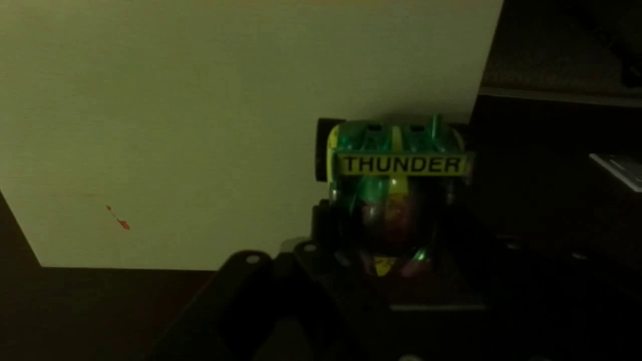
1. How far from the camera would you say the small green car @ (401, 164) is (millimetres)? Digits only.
142
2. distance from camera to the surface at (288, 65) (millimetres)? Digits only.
173
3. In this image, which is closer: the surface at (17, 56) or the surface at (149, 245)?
surface at (17, 56)
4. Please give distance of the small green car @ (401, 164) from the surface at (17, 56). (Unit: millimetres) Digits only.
183
